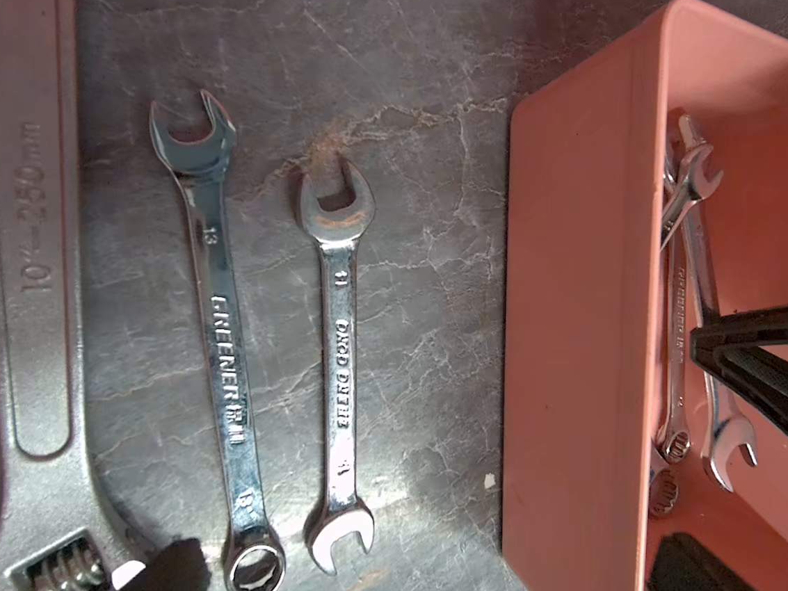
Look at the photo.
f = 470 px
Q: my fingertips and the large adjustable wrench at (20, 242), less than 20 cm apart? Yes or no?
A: yes
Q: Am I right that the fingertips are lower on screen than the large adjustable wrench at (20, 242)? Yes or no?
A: yes
